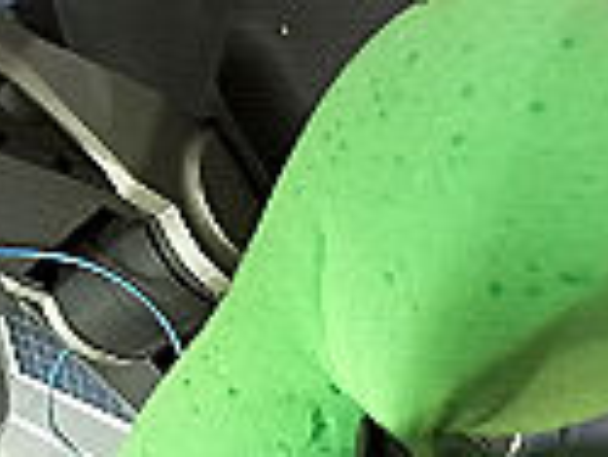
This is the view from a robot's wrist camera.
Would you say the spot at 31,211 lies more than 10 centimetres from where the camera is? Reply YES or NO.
YES

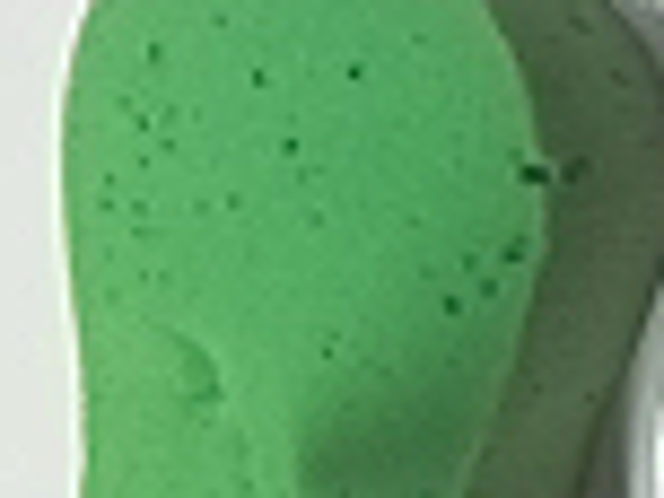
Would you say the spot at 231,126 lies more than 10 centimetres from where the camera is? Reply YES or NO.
YES

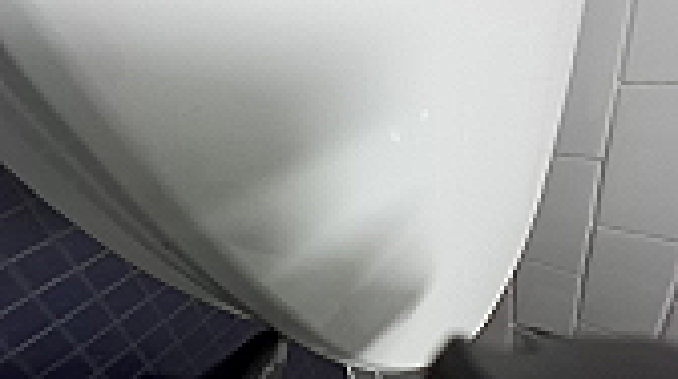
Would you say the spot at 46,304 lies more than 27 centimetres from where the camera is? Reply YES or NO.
YES

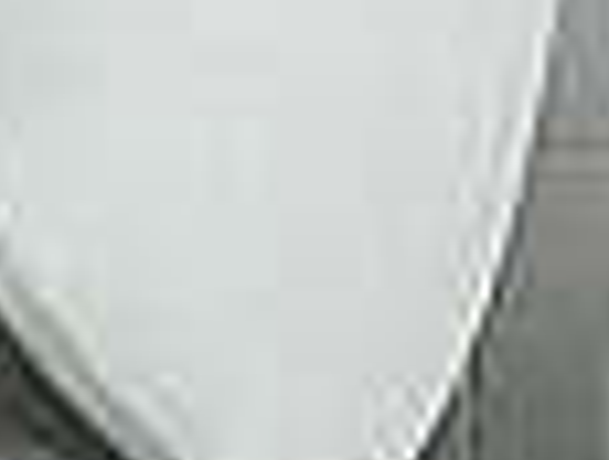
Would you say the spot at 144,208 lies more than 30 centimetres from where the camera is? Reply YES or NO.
NO

